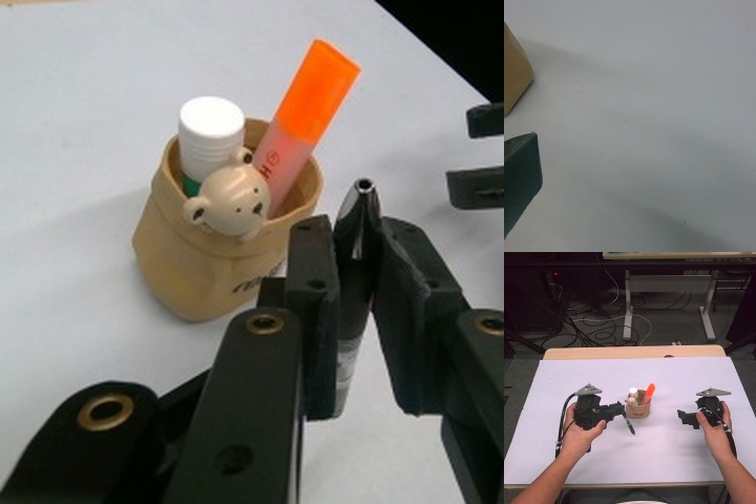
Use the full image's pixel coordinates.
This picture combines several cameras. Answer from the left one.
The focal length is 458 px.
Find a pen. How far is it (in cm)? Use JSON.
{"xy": [353, 284], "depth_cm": 11.6}
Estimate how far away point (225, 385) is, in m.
0.062
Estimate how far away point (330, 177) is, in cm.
34.4
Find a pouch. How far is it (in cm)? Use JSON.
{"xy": [213, 261], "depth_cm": 20.1}
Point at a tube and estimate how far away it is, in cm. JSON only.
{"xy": [210, 131], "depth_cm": 17.3}
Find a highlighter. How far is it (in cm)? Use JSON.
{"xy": [301, 112], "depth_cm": 20.8}
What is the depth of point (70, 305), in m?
0.224
